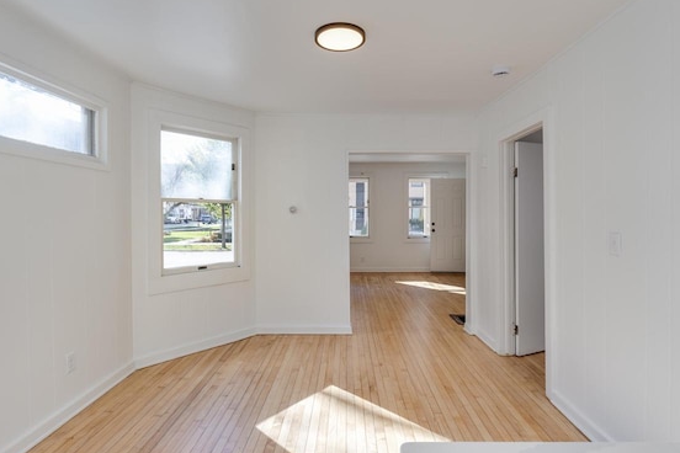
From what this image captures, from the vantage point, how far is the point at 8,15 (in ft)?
6.14

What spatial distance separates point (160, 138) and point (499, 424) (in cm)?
335

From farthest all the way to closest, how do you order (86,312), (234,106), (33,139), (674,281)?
(234,106)
(86,312)
(33,139)
(674,281)

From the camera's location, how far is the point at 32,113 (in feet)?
6.88

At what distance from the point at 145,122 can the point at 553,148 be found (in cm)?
316

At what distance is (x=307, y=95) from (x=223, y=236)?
164 cm

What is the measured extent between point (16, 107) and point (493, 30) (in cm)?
272

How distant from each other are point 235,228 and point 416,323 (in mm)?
2388

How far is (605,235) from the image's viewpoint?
1.97m

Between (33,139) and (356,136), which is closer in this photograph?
(33,139)

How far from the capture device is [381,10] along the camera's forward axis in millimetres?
1831

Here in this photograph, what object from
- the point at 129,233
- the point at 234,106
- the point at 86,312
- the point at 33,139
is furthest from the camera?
the point at 234,106

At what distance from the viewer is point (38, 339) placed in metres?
2.10

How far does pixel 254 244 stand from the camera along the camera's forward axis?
12.8 feet

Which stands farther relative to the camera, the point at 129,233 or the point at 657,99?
the point at 129,233

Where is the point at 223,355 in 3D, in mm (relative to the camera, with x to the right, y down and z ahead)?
(-1074, 1184, 3375)

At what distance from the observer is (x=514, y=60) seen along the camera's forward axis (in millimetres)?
2476

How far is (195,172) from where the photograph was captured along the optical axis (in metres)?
3.44

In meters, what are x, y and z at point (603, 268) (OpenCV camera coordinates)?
(1.45, 0.23, 2.01)

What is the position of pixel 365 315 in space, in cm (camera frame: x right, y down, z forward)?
(33, 114, 469)

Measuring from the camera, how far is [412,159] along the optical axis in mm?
7174

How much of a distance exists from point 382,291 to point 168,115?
428 cm

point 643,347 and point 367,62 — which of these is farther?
point 367,62
